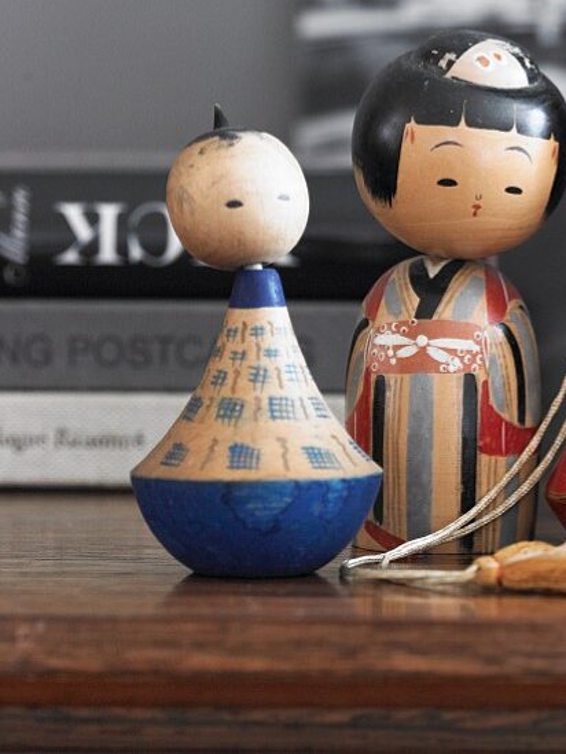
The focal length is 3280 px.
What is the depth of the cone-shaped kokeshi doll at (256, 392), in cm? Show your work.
Edges: (215, 107), (330, 563)
Physical size: about 11.9 cm
Apparent size = sqrt((330 - 215)^2 + (563 - 107)^2) = 470 px
Distance from the camera = focal length * physical size / apparent size = 3280 * 11.9 / 470 = 83.0 cm
